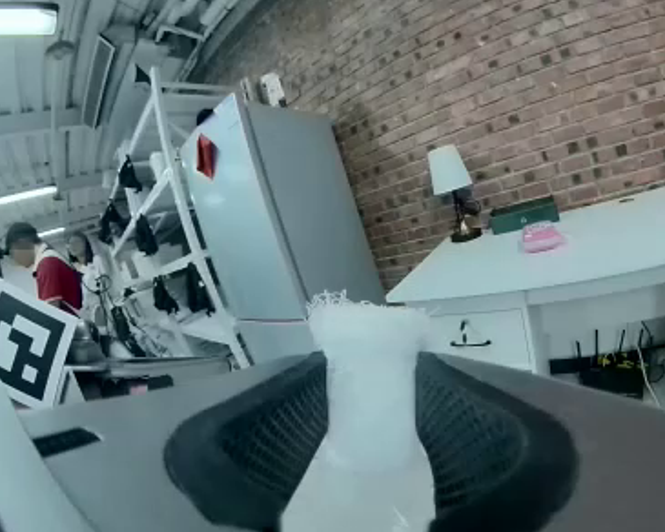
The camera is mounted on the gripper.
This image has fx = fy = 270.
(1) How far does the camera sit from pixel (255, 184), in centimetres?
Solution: 97.6 centimetres
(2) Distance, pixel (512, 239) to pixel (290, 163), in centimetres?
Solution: 93.1 centimetres
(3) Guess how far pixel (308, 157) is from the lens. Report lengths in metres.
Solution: 1.200 metres
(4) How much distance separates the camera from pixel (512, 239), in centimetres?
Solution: 84.9 centimetres
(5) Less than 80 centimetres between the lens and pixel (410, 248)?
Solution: no
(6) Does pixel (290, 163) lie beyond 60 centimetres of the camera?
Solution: yes
